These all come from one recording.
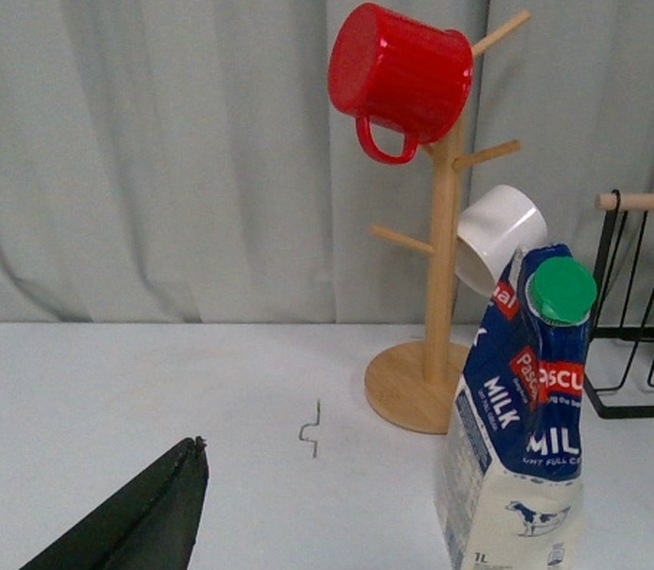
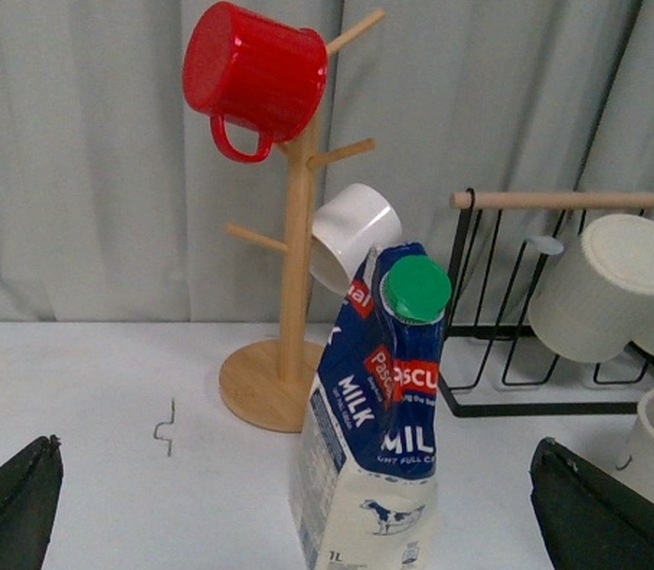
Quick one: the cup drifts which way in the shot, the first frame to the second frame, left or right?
Left
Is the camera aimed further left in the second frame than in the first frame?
No
